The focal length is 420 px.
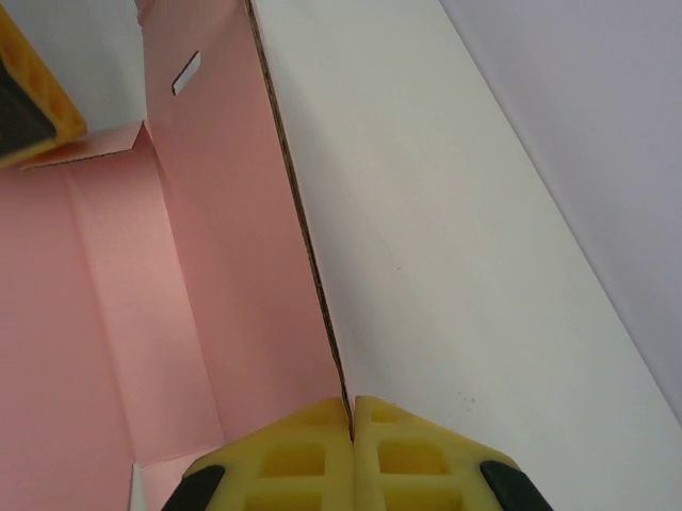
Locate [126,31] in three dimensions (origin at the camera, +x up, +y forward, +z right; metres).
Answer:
(0.132, 0.243, -0.128)

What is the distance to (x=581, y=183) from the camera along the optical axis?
0.456 m

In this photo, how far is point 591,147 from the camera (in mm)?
437

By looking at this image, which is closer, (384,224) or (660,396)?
(384,224)

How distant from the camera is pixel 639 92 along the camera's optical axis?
39.3cm

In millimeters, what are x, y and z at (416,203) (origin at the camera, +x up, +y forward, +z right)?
(41, 334, 58)

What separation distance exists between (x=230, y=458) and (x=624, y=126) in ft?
1.582

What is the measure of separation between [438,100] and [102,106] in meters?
0.293

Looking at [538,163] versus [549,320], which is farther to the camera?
[538,163]

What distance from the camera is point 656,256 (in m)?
0.421

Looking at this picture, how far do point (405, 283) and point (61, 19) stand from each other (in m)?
0.259

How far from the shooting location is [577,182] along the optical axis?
18.04 inches

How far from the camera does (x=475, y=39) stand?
1.600 feet

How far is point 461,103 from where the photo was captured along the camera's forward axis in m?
0.423

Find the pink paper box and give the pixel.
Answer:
[236, 267]

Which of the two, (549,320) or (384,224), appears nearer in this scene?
(384,224)

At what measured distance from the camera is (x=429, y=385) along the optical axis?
11.11 inches

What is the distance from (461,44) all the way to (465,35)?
2.9cm
